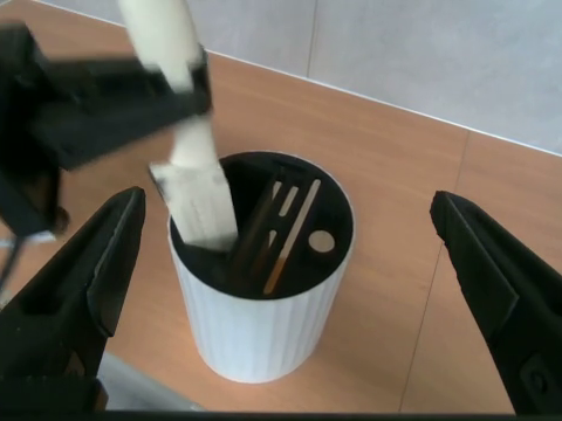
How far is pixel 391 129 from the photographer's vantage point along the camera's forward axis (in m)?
0.715

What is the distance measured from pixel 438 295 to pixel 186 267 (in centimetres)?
36.0

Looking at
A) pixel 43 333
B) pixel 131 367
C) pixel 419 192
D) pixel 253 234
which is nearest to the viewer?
pixel 43 333

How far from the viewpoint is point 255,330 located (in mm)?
295

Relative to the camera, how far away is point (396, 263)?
0.528 metres

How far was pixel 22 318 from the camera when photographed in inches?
2.78

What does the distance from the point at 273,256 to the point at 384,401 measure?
244 millimetres

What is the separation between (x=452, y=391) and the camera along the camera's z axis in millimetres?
427

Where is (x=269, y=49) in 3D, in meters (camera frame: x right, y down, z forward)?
(-0.023, -0.327, 0.775)

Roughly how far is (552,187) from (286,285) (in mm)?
579

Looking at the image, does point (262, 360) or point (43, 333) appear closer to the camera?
point (43, 333)

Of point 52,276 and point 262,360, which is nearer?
point 52,276

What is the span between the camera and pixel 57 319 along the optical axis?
0.235ft

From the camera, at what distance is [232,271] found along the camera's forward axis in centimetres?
27.6

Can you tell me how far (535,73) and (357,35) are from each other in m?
0.286

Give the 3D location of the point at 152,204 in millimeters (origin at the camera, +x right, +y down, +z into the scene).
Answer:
(-184, -9, 541)

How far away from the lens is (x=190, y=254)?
28.0 cm

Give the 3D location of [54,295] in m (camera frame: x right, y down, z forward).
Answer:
(-0.048, 0.018, 0.080)

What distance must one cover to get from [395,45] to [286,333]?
0.559 meters

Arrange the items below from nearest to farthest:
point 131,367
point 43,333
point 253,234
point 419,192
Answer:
point 43,333
point 253,234
point 131,367
point 419,192

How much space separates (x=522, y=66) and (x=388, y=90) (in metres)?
0.213

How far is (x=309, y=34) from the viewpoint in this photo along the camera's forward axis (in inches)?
28.21
